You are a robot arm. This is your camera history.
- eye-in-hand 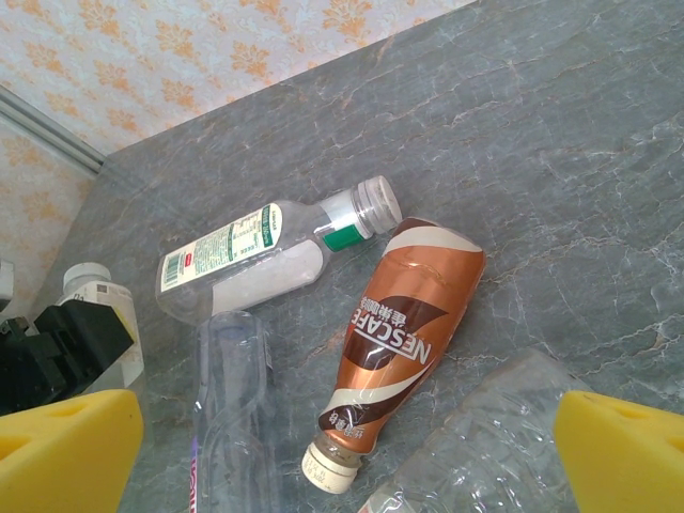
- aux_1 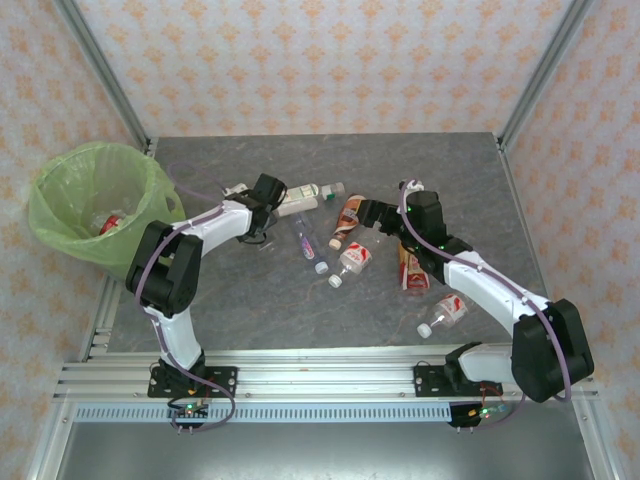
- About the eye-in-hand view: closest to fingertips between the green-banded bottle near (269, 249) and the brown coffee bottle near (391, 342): The brown coffee bottle.
